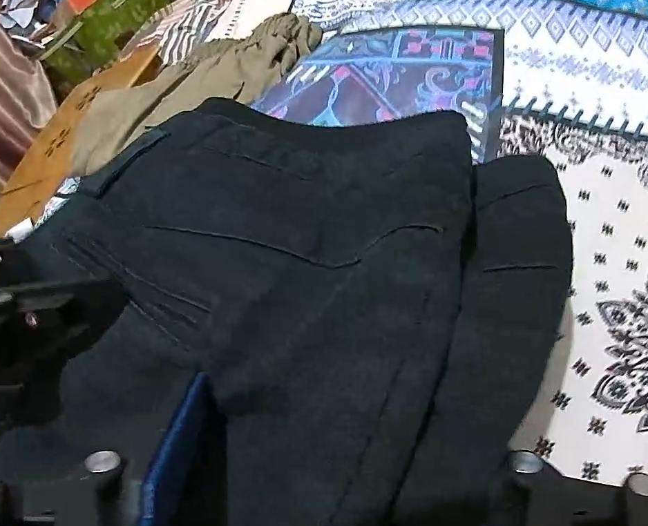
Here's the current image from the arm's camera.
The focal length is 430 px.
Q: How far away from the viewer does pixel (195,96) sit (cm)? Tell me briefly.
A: Around 39.8 centimetres.
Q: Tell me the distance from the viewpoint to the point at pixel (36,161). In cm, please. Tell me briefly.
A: 71.7 centimetres, roughly.
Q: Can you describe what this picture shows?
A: A dark garment that looks like a pair of black trousers is spread over brightly patterned fabric, with a crumpled tan garment behind it and parts of a black gripper at the lower edges.
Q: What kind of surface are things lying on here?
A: A patterned fabric cover
